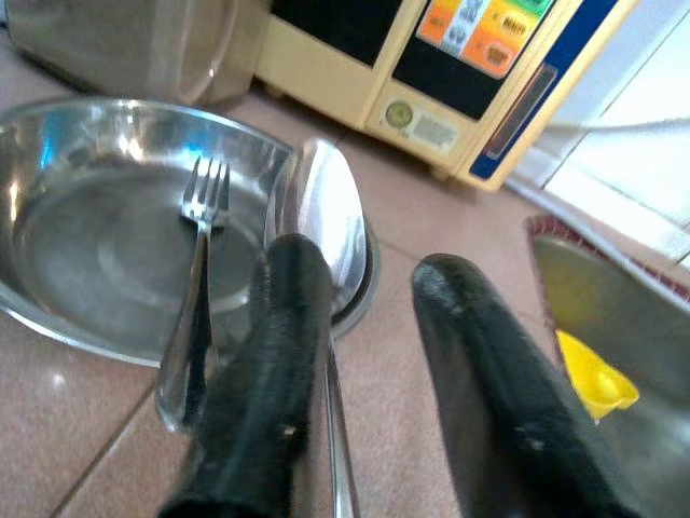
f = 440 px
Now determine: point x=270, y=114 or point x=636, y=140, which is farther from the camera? Point x=636, y=140
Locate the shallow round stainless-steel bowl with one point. x=97, y=259
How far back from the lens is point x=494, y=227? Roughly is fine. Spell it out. Three hundred fifty-six millimetres
